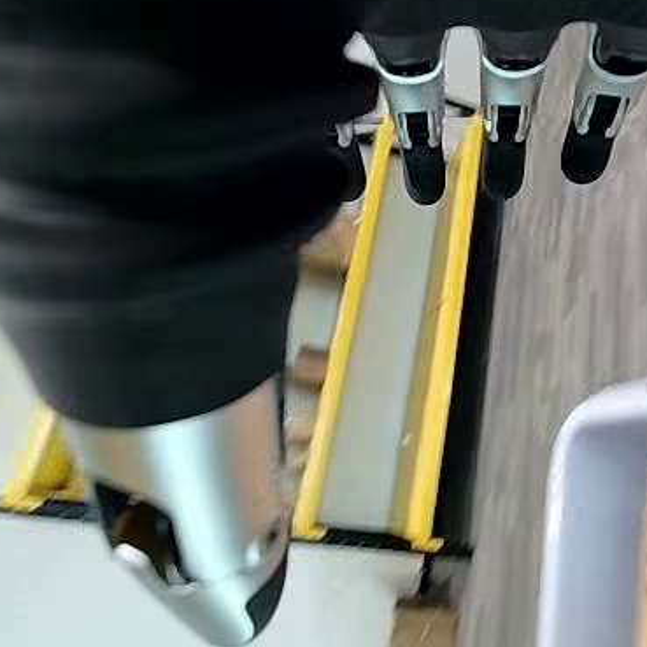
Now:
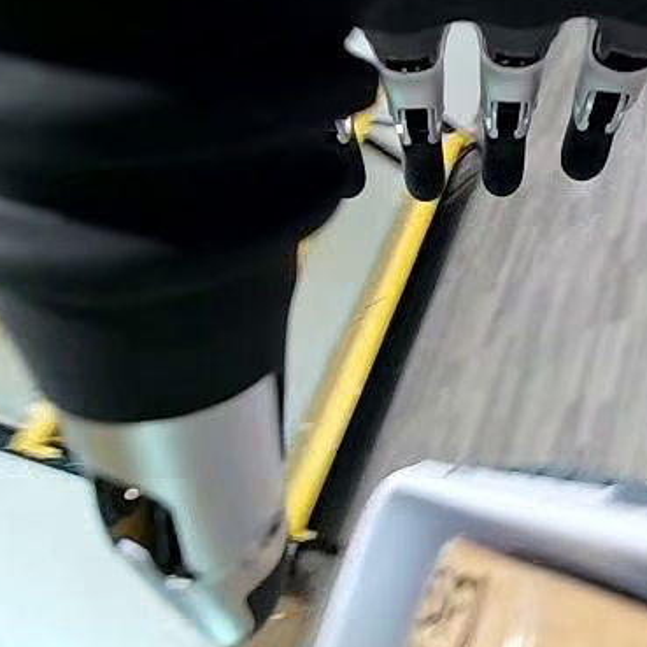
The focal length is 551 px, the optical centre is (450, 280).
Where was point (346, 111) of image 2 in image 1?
on the gripper
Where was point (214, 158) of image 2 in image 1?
on the gripper
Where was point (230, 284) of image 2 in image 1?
on the gripper
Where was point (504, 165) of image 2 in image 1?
on the gripper
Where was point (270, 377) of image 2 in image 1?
on the gripper
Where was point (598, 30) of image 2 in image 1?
on the gripper
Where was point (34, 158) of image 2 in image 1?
on the gripper
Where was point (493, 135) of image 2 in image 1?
on the gripper
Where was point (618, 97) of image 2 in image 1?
on the gripper
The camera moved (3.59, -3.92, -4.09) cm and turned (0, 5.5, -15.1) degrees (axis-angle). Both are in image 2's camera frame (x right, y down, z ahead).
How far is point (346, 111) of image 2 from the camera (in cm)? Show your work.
Same point in image 1: it moves with the camera, so can't triangulate
Estimated depth ≈ 6.7 cm
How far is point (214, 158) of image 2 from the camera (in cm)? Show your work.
Same point in image 1: it moves with the camera, so can't triangulate
Estimated depth ≈ 5.8 cm
